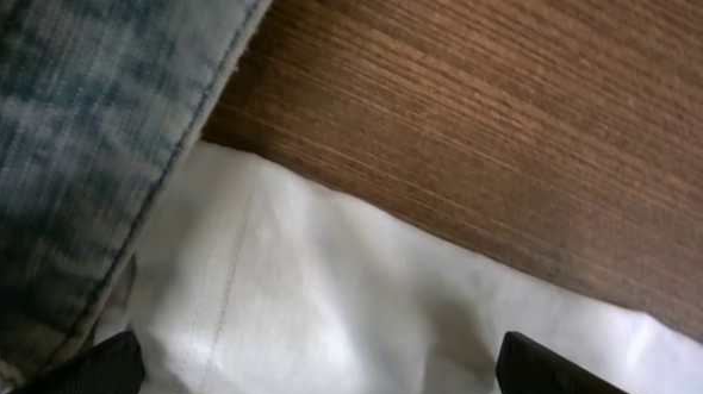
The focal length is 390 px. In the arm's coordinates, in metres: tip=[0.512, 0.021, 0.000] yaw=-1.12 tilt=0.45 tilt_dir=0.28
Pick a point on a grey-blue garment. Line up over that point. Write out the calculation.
Grey-blue garment: pixel (89, 81)
Going straight down, the gripper lands at: (316, 338)
Error right in the picture: about -0.045 m
Error up in the picture: about 0.058 m
Picture right, in the arm's axes = (cos(yaw), sin(yaw)) = (cos(-1.12), sin(-1.12)) = (0.436, -0.900)
Picture up, in the arm's axes = (-sin(yaw), cos(yaw)) = (0.900, 0.436)
Move = error right * picture right + error up * picture up = -0.045 * (0.436, -0.900) + 0.058 * (0.900, 0.436) = (0.033, 0.066) m
New position = tip + move = (0.512, 0.021) + (0.033, 0.066) = (0.545, 0.087) m
Length of the move = sqrt(0.033^2 + 0.066^2) = 0.074 m
Lined up already (within 0.02 m)? 0.074 >= 0.02, so no
